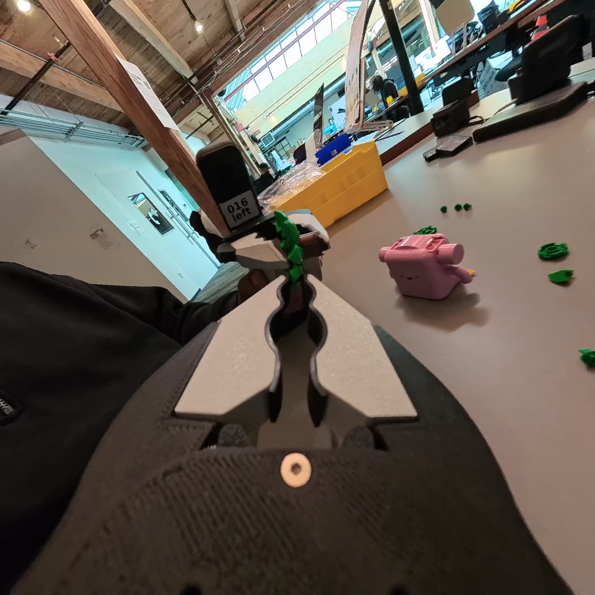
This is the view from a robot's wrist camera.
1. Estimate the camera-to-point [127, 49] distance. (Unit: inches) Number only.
143.4
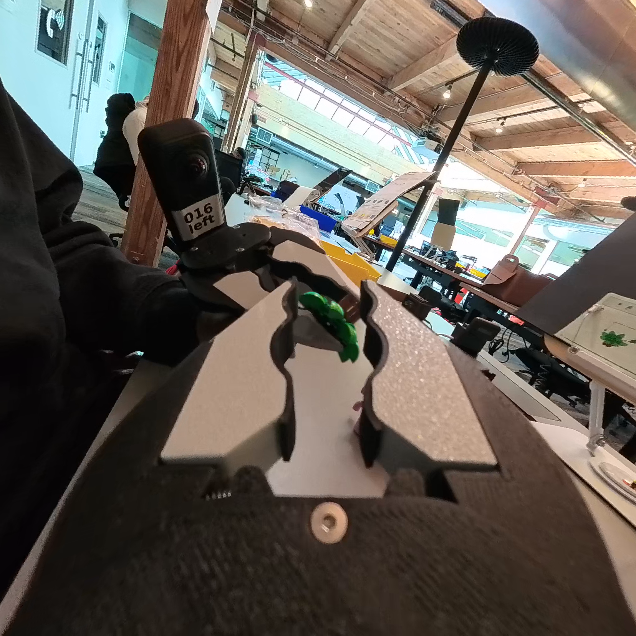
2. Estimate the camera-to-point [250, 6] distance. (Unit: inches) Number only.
180.6
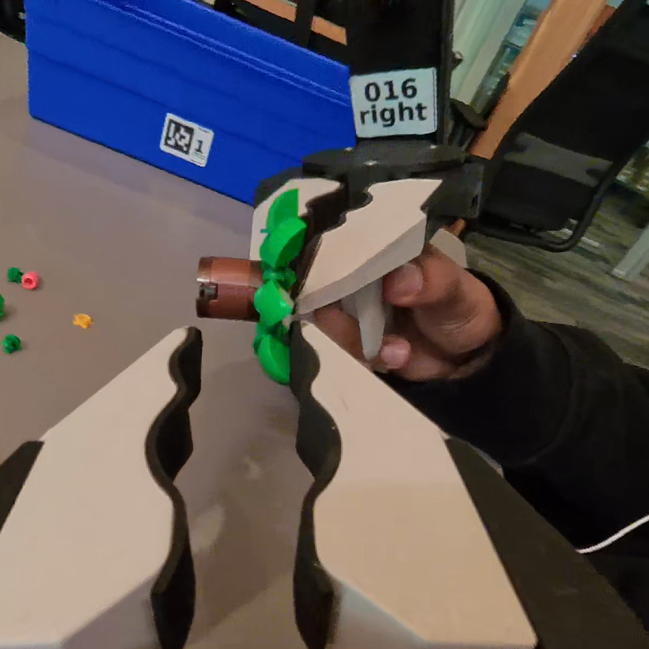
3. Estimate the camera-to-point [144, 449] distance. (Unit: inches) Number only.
3.4
